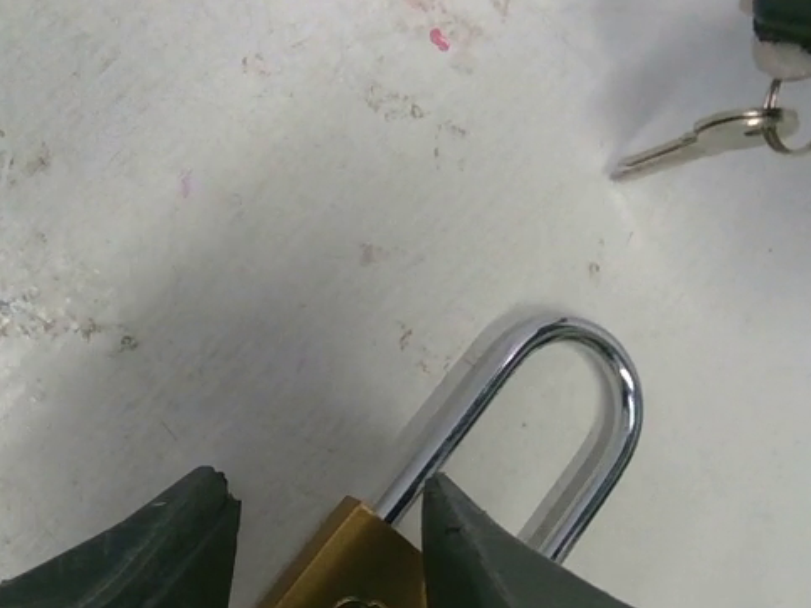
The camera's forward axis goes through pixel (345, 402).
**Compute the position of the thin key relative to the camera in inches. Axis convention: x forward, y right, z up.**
(5.8, 3.1, 2.2)

